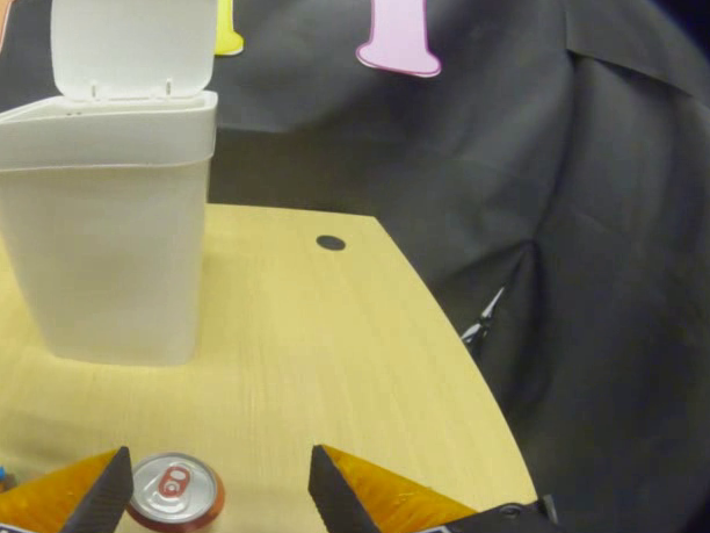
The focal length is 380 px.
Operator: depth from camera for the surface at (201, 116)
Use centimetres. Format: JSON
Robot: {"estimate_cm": 23.5}
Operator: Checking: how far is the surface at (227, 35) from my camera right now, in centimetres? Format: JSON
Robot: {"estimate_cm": 55.1}
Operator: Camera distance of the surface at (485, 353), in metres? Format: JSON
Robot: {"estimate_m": 1.155}
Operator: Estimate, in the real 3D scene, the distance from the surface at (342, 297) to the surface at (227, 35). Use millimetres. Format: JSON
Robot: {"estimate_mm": 558}
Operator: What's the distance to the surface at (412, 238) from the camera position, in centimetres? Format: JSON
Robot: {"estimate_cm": 89.6}
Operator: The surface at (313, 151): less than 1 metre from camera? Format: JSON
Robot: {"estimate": true}
